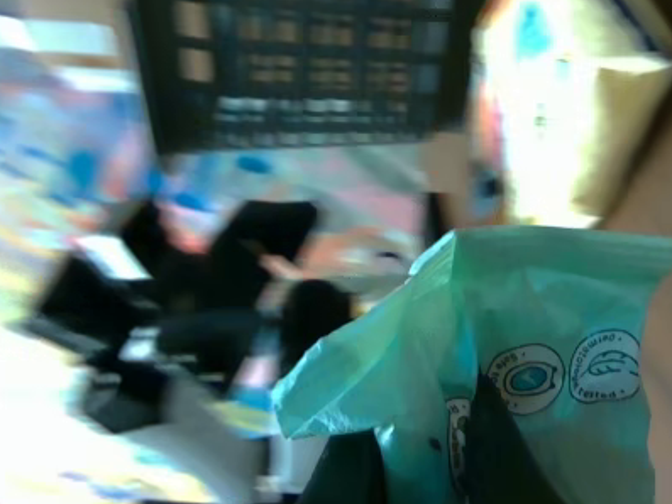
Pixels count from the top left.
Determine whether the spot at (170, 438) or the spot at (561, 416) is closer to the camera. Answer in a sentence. I'd say the spot at (561, 416).
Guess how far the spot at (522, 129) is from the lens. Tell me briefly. 213 mm.
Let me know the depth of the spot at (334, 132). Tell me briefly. 493 mm, roughly.
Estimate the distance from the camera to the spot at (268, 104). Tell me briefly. 467 mm, roughly.
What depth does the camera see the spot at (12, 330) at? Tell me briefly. 1331 mm from the camera.
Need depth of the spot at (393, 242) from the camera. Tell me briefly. Maybe 1166 mm.
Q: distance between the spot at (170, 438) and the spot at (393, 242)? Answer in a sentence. The distance is about 722 mm.
